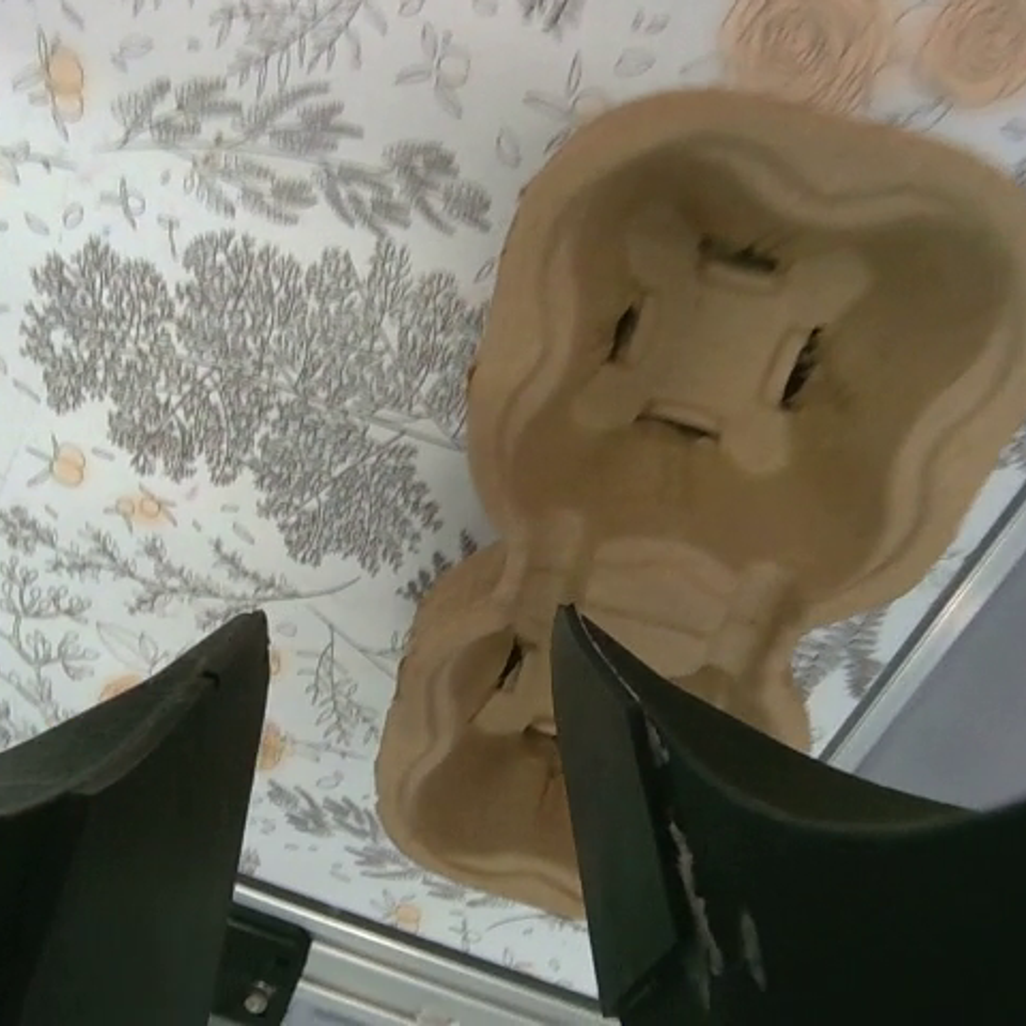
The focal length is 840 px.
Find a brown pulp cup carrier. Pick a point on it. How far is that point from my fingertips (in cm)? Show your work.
Where the fingertips would meet: pixel (409, 630), depth ≈ 14.9 cm
Brown pulp cup carrier: pixel (766, 351), depth ≈ 20.5 cm
Ahead = object depth - fingertip depth = 20.5 - 14.9 = 5.6 cm
Right of the fingertips ≈ 8.7 cm
Down from the fingertips ≈ -6.1 cm
Straight-line distance = √(ahead² + right² + down²) = √(5.6² + 8.7² + (-6.1)²) = 12.0 cm
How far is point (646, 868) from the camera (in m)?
0.089
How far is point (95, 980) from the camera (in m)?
0.072
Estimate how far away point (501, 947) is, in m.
0.354
